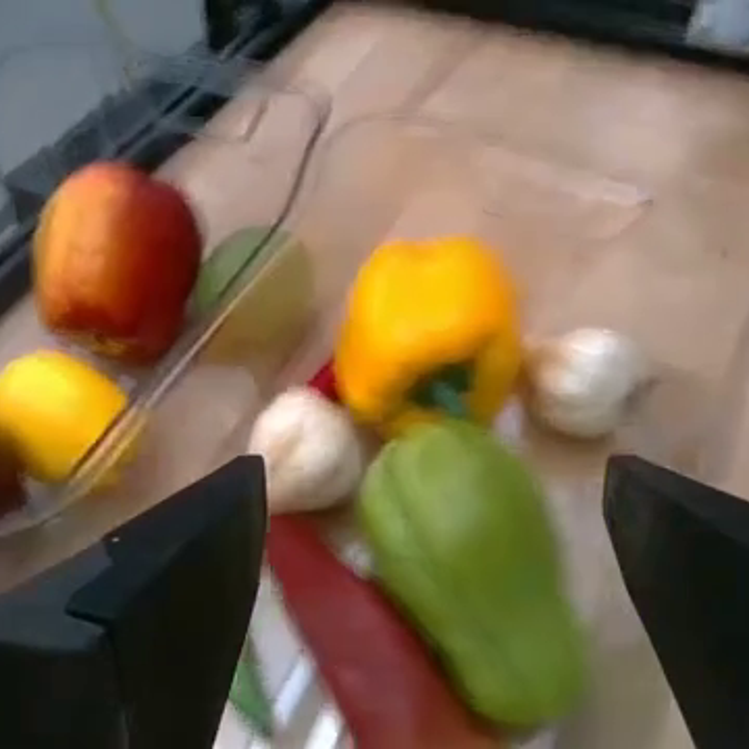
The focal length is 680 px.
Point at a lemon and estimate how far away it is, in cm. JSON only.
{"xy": [50, 408], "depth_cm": 26.2}
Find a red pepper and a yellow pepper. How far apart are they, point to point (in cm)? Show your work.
Red pepper: at (352, 637), depth ~ 21.7 cm
Yellow pepper: at (425, 323), depth ~ 25.2 cm
Offset across the image ~ 10.7 cm
Depth offset = 25.2 - 21.7 = 3.5 cm
Total distance = sqrt(offset across the image**2 + depth offset**2) = sqrt(10.7**2 + 3.5**2) = 11.3 cm
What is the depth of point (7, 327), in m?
0.351
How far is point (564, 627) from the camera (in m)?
0.213
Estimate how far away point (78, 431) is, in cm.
26.1
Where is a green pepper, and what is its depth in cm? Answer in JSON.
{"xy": [473, 566], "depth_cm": 20.9}
